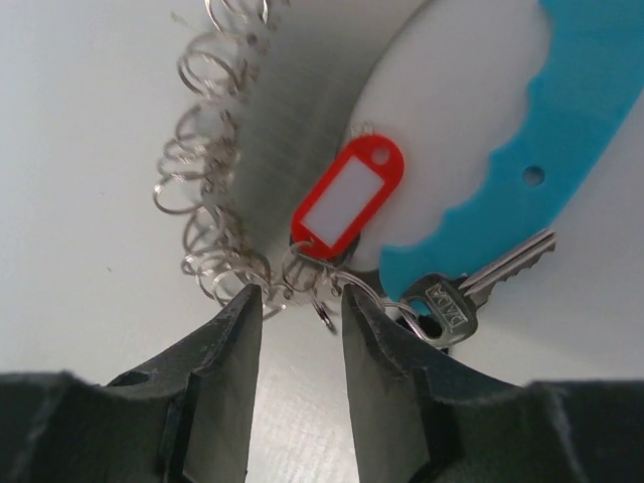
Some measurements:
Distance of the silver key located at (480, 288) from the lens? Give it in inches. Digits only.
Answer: 5.7
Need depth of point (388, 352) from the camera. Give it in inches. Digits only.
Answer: 3.4
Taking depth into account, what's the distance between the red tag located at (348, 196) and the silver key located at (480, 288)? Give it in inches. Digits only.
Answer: 2.1
